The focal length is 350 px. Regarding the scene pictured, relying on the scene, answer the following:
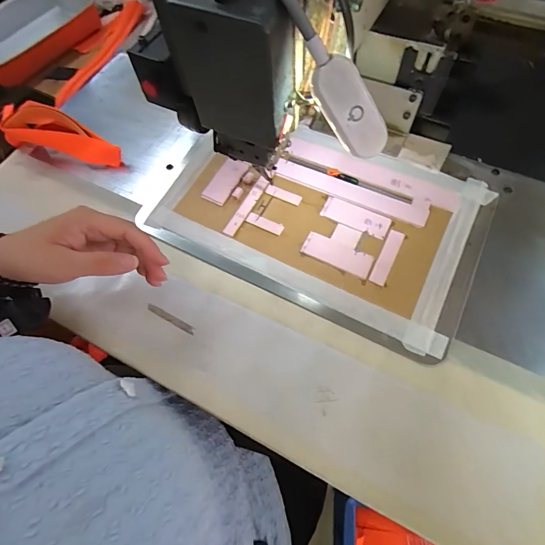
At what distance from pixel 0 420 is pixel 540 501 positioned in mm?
412

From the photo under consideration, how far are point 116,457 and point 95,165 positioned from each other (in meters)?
0.384

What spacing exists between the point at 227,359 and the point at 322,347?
9.7 cm

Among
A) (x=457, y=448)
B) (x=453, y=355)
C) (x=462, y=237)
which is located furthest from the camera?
(x=462, y=237)

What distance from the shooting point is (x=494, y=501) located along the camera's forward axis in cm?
29.9

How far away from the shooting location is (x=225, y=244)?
416 millimetres

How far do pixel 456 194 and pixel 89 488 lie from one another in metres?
0.455

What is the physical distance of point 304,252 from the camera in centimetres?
40.7

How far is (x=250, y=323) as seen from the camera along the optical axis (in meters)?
0.380

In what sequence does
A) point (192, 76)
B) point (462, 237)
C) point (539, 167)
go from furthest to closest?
point (539, 167)
point (462, 237)
point (192, 76)

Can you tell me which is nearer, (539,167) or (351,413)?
(351,413)

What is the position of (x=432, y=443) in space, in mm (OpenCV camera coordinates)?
(144, 153, 319)

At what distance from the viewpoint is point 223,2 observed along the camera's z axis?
227 millimetres

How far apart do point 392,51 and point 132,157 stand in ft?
1.171

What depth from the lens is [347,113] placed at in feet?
0.829

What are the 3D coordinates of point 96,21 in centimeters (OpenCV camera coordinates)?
(-37.0, -52.6, 73.8)

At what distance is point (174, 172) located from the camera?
0.472m

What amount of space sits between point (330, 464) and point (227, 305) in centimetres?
18.3

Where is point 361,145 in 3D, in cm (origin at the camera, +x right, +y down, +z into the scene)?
(6.8, -9.8, 27.1)

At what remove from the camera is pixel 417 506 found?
0.301 m

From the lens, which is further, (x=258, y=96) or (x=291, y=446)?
(x=291, y=446)

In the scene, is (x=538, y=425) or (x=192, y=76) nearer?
(x=192, y=76)

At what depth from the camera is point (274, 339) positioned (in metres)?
0.371
